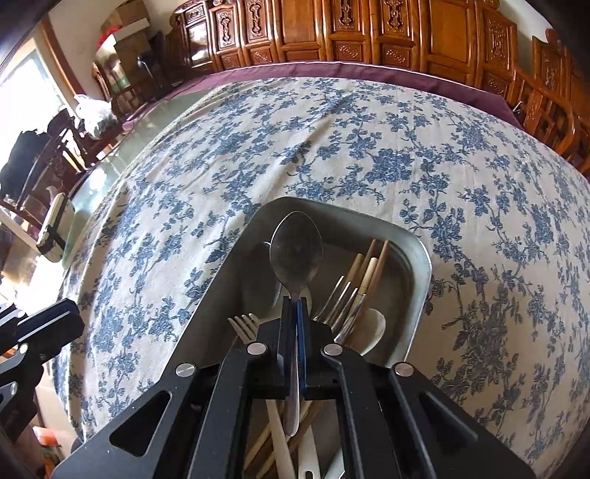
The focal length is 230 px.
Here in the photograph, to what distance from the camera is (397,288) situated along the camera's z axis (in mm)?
162

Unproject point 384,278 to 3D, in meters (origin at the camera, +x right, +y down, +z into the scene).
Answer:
(0.071, 0.023, 0.167)

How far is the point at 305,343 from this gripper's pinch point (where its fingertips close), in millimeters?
44

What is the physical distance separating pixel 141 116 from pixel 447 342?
148.4 centimetres

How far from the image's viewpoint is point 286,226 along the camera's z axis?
132mm

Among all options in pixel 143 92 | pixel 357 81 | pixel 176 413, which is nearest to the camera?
pixel 176 413

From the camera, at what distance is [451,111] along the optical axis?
0.915 feet

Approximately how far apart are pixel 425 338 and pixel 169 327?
22.2 centimetres

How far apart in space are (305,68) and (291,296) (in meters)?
1.012

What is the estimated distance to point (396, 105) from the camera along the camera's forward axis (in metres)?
0.299

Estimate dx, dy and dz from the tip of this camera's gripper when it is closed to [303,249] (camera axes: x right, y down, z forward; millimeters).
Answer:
(5, -36, 4)

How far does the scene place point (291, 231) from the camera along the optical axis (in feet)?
0.434

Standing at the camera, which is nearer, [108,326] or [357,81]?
[108,326]

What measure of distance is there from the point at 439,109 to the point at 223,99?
445 millimetres

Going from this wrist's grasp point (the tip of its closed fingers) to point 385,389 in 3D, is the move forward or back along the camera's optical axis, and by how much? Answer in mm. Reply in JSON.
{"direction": "back", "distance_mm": 65}

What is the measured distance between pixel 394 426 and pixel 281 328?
6.4cm

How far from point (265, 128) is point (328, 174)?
0.496ft

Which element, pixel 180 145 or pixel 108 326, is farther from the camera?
pixel 180 145

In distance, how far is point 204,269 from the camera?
20.5 centimetres

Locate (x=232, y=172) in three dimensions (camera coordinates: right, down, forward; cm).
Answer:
(-7.8, -9.7, 27.1)

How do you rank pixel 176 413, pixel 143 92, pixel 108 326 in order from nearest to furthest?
1. pixel 176 413
2. pixel 108 326
3. pixel 143 92

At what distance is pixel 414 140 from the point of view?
24.7 cm

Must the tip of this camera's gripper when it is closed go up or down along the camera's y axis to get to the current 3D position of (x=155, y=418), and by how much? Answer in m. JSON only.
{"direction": "down", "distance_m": 0.017}

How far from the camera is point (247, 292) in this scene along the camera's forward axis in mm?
165

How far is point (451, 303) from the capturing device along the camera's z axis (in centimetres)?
14.9

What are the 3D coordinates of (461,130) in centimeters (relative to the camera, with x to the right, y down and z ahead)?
(26.4, -18.7, 24.9)

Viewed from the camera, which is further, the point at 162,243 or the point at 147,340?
the point at 162,243
